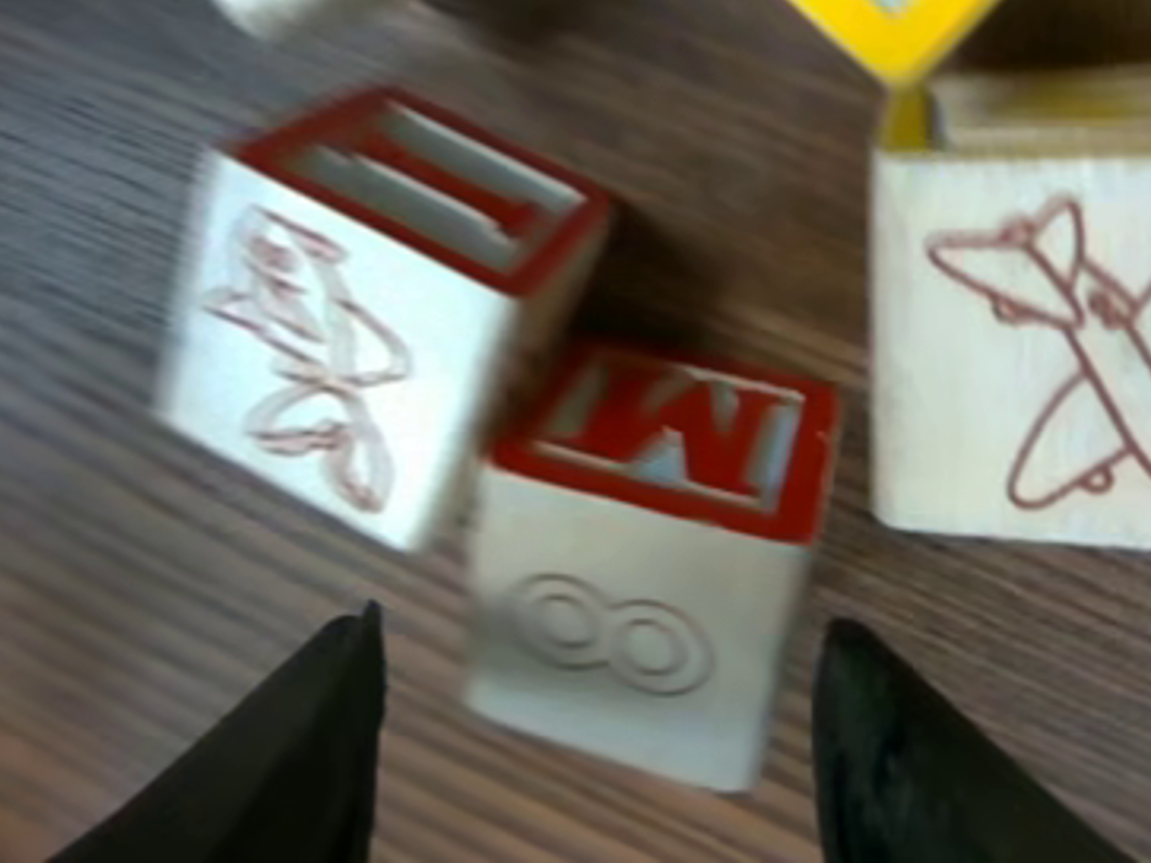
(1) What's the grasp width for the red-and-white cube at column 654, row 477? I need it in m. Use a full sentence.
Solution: From the image, the width of the red-and-white cube at column 654, row 477 is estimated at 0.029m.
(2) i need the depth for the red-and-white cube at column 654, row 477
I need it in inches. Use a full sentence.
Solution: Seen from the camera, the red-and-white cube at column 654, row 477 lies at a depth of 3.6in.
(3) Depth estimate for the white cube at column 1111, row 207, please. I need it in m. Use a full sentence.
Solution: The white cube at column 1111, row 207 sits 0.066m from the camera.
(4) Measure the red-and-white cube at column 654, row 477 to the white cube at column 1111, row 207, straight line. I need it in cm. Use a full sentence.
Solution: The actual distance between the red-and-white cube at column 654, row 477 and the white cube at column 1111, row 207 is close to 4.3cm.
